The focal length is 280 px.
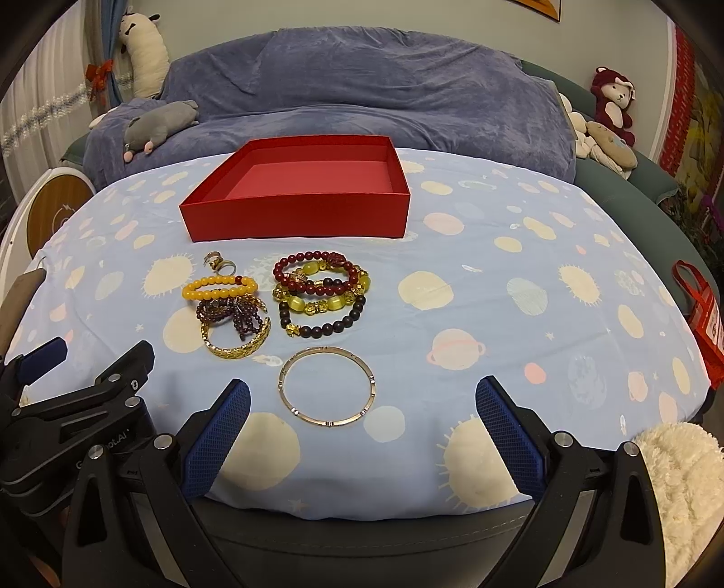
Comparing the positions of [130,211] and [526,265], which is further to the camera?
[130,211]

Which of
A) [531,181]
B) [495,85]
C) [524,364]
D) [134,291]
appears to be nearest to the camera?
[524,364]

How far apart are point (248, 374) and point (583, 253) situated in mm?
414

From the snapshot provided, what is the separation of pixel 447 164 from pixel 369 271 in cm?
34.8

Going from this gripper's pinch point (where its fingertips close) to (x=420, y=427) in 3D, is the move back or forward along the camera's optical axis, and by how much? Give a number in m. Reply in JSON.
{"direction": "forward", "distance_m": 0.024}

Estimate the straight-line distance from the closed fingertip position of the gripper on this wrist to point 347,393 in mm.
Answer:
44

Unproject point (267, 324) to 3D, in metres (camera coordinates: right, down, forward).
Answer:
(-0.070, 0.014, 0.196)

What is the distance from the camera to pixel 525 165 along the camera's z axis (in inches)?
34.10

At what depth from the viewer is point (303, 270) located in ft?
0.78

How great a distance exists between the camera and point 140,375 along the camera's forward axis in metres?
0.10

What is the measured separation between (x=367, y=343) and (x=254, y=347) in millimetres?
79

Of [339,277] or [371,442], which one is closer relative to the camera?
[371,442]

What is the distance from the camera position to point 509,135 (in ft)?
2.85

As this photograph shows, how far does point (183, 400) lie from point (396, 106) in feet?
4.37

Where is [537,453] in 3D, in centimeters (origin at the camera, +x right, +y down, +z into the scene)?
(5.0, 4.3, 6.1)

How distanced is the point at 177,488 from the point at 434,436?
139 mm

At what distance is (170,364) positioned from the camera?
171 millimetres

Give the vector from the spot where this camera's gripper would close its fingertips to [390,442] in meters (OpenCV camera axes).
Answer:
(0.015, 0.043, 0.018)

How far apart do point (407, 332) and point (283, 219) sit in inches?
6.35

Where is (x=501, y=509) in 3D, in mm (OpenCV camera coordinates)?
(80, 119, 116)

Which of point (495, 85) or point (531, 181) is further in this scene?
point (495, 85)

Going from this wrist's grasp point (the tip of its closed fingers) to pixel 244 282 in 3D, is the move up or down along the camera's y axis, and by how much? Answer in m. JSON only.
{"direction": "up", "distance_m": 0.056}

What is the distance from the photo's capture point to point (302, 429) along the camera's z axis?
0.15 metres

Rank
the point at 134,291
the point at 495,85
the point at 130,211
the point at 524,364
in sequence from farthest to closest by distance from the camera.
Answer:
the point at 495,85, the point at 130,211, the point at 134,291, the point at 524,364

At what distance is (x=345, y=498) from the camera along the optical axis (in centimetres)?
12.5

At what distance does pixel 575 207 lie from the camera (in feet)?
1.32

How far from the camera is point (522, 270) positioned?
10.07 inches
